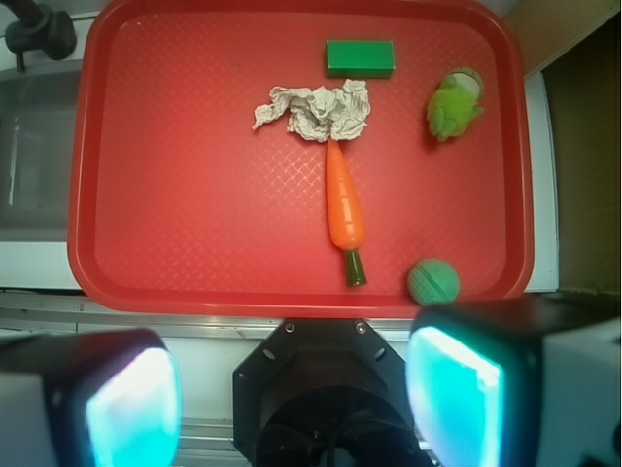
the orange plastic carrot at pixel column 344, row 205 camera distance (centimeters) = 26.8
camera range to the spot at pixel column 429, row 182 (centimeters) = 29.1
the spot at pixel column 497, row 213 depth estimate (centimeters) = 29.2
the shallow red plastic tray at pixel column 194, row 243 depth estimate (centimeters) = 28.5
